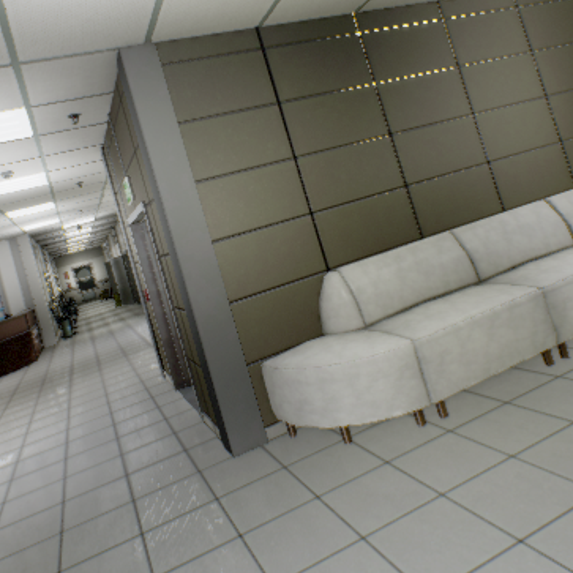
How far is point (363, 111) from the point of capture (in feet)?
14.8

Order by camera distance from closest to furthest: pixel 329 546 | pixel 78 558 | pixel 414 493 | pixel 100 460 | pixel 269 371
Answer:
pixel 329 546 → pixel 414 493 → pixel 78 558 → pixel 269 371 → pixel 100 460

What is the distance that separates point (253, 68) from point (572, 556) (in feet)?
12.1

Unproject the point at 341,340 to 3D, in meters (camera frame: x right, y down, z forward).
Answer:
(0.39, 0.37, 3.94)

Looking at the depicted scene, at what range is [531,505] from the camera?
2723mm

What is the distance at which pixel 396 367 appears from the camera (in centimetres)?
365

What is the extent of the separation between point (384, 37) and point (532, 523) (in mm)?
3955

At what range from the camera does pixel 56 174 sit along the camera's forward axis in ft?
24.2

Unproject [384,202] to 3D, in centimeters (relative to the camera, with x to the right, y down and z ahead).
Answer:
(86, -78, 460)

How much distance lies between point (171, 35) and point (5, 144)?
8.80ft

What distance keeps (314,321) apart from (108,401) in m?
3.61

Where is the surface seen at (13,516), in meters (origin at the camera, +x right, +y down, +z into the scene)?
(-2.13, 1.75, 4.04)

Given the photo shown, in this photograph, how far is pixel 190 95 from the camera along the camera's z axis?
3.88 m

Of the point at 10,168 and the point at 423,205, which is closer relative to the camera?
the point at 423,205

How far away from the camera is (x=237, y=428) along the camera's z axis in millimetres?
4067

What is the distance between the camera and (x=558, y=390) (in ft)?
12.4

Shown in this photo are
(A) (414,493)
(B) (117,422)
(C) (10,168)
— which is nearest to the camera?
(A) (414,493)

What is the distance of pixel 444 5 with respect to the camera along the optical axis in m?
4.87

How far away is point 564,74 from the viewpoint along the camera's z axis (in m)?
5.48

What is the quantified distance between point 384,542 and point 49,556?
2.11 meters

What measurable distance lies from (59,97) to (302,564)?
4.05 meters

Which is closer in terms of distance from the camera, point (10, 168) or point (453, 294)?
point (453, 294)

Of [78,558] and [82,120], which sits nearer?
[78,558]
